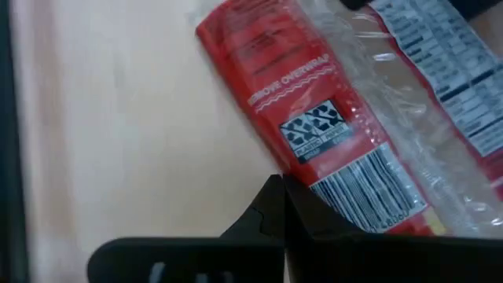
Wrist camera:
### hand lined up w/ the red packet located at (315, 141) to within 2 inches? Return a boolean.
true

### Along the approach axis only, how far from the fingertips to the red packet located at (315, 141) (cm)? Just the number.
0.5

